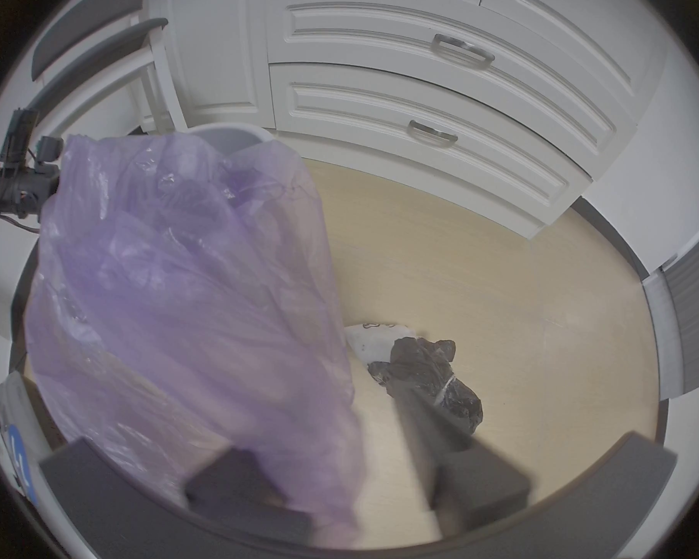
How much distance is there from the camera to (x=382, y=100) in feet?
1.079

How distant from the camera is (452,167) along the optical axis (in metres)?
0.399

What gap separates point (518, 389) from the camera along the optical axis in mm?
276

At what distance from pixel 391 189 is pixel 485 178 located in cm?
23.6

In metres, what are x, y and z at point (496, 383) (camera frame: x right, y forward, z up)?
(0.265, 0.281, -0.187)

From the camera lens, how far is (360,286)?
13.74 inches

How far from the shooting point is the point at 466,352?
1.006 ft

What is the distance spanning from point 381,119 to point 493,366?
1.815 feet

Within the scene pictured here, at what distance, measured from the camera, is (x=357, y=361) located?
0.287m

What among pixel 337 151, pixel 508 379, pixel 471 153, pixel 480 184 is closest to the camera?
pixel 508 379

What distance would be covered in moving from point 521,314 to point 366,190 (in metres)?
0.470

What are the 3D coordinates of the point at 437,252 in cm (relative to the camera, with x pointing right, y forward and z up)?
(18.9, 40.5, 5.9)

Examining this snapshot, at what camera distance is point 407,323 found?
32.4 cm

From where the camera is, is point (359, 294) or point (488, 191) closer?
point (359, 294)

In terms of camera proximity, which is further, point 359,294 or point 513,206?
point 513,206

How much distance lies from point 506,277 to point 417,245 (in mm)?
235

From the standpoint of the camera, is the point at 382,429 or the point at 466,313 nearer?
the point at 382,429

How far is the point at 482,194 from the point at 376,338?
458 millimetres

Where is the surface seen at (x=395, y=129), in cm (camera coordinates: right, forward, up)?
(10.1, 37.7, 33.6)

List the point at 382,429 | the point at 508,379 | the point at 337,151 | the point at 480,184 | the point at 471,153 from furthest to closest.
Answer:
the point at 337,151 → the point at 480,184 → the point at 471,153 → the point at 508,379 → the point at 382,429

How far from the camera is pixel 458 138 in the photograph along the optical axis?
339 millimetres

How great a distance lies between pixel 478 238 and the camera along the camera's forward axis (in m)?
0.441

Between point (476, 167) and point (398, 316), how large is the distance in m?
0.387
